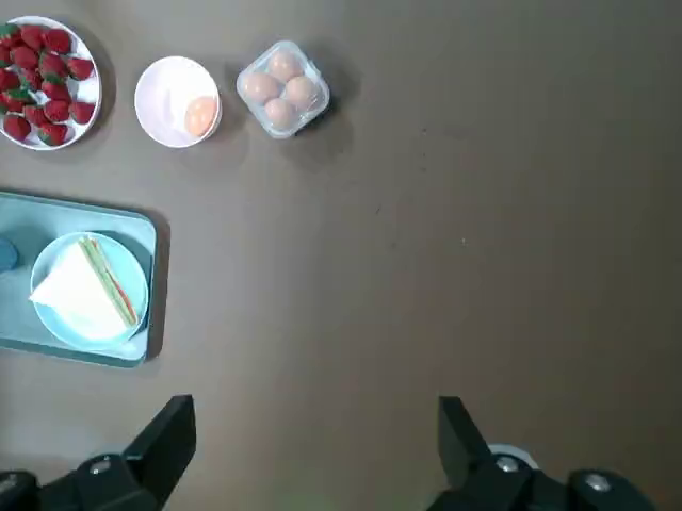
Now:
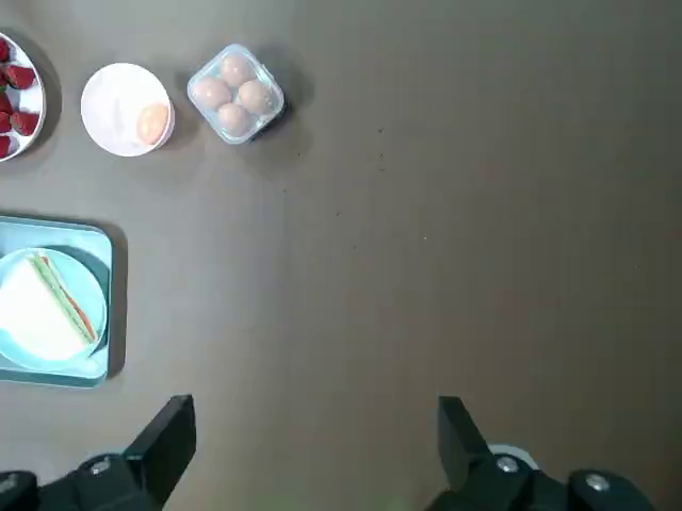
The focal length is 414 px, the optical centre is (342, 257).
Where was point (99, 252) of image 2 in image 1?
[144, 239]
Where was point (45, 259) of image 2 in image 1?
[93, 242]
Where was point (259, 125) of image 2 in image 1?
[304, 120]
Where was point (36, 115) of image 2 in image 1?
[93, 105]
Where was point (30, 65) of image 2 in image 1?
[89, 57]
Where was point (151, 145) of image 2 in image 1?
[199, 137]
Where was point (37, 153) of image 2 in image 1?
[92, 141]
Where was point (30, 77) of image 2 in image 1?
[89, 68]
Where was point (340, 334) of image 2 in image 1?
[373, 332]
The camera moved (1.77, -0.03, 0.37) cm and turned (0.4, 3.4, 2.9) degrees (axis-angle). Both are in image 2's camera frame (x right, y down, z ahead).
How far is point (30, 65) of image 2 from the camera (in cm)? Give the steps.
Match in image 1: (89, 57)
Lens distortion: small
Without the rotation = (89, 57) rotated by (-0.4, -3.4, -2.9) degrees = (45, 67)
Shift in x = 45 - 30 = 15 px
Pixels from centre = 45 - 342 = -297 px
Depth = (focal length * move right - pixels from centre * move ahead) / shift = (414 * 1.77 - (-297) * 0.37) / 15 = (732.78 - (-109.89)) / 15 = 842.67 / 15 = 56.2 cm
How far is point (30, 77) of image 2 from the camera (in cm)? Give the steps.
Match in image 1: (89, 68)
Lens distortion: small
Without the rotation = (89, 68) rotated by (-0.4, -3.4, -2.9) degrees = (45, 78)
Shift in x = 45 - 30 = 15 px
Pixels from centre = 45 - 342 = -297 px
Depth = (focal length * move right - pixels from centre * move ahead) / shift = (414 * 1.77 - (-297) * 0.37) / 15 = (732.78 - (-109.89)) / 15 = 842.67 / 15 = 56.2 cm
